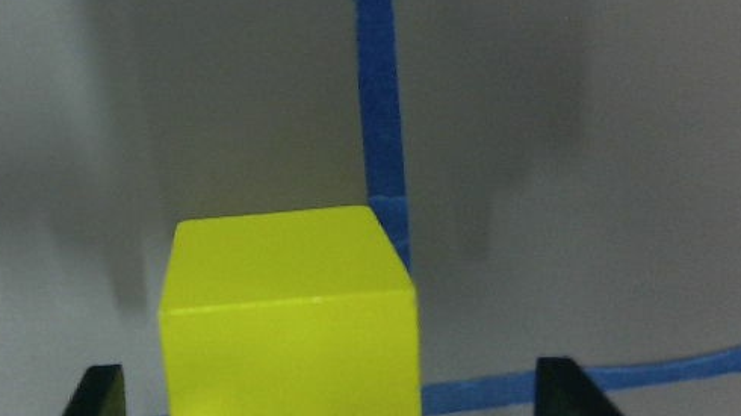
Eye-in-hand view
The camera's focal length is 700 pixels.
planar end effector move to the block @ (289, 330) (inches; count left and up as positive) = [+0.3, +0.8]
